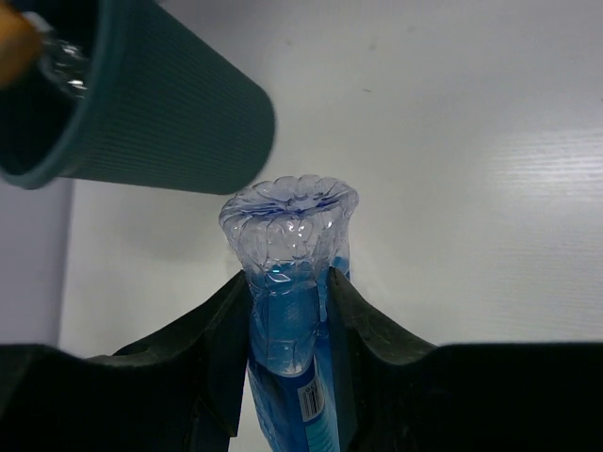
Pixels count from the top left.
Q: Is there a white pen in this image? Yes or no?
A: No
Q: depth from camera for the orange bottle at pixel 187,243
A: I can't answer that: there isn't an orange bottle in the photo.
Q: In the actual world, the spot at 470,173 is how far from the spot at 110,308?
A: Approximately 624mm
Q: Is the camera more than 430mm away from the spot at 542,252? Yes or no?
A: No
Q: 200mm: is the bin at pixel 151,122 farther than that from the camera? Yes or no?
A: Yes
